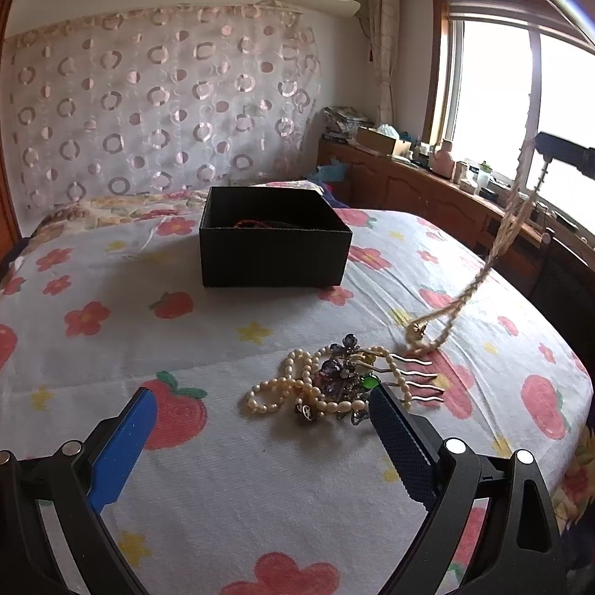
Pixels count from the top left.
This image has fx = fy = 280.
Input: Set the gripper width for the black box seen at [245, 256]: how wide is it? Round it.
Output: 12cm.
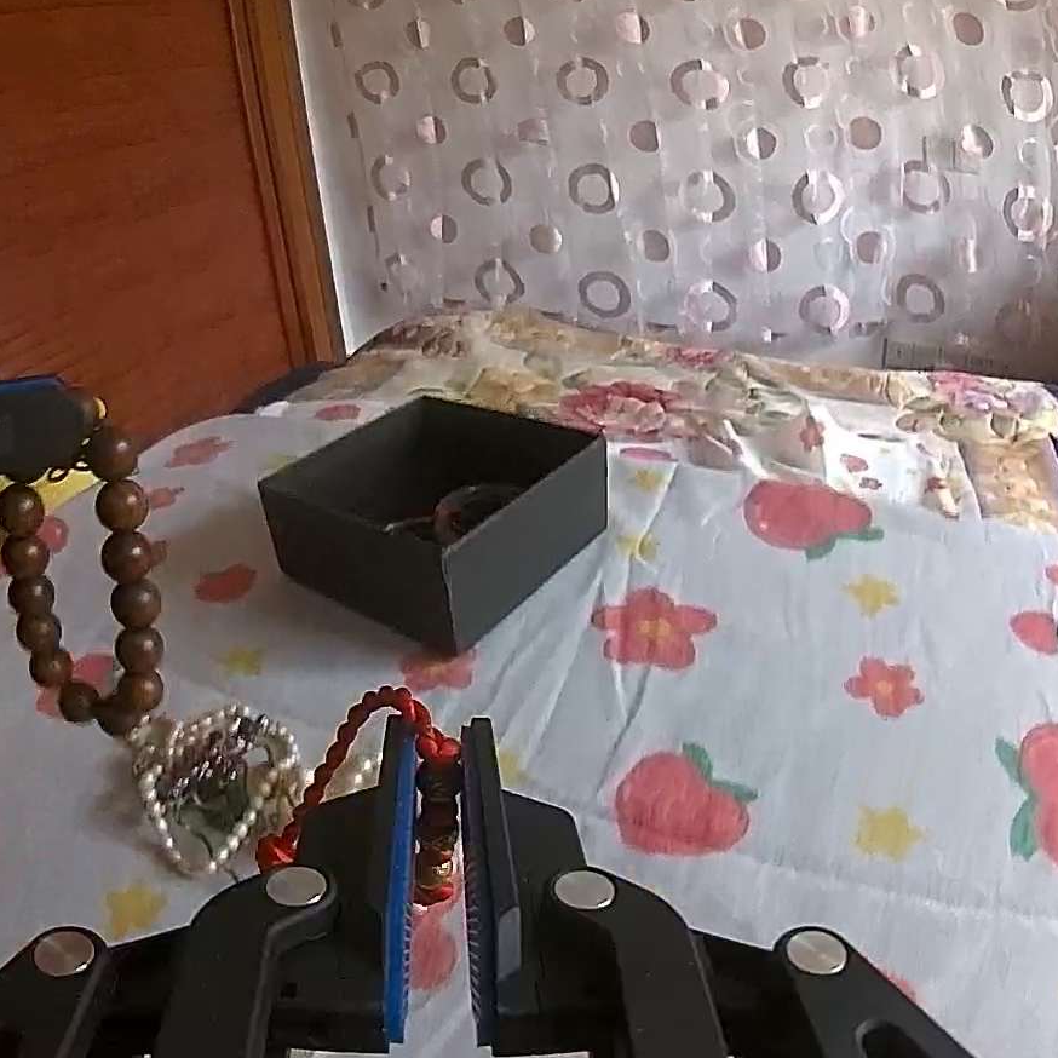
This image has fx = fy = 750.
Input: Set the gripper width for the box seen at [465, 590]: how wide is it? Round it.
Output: 16cm.
